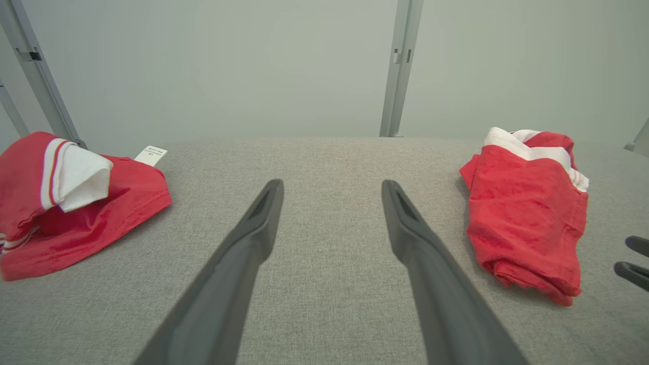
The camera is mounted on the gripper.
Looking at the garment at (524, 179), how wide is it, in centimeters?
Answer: 11.4 centimeters or so.
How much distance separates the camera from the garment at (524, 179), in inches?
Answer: The garment at (524, 179) sits about 9.9 inches away.
